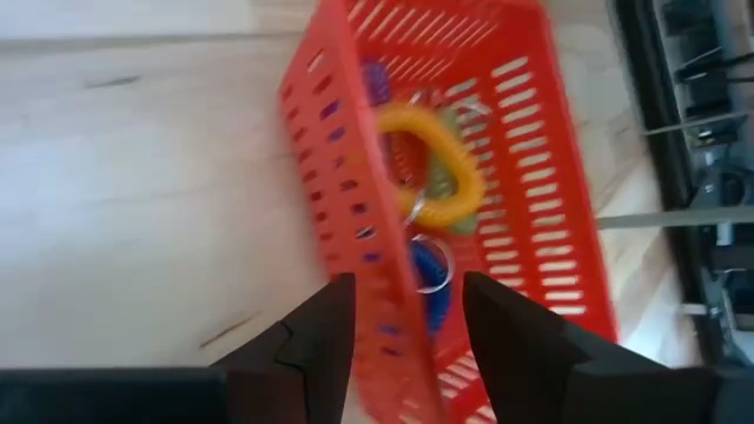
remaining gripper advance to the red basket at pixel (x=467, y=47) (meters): 0.082
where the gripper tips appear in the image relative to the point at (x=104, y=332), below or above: above
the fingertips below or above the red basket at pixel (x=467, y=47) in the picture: below
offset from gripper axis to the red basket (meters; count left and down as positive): [-0.027, -0.068]
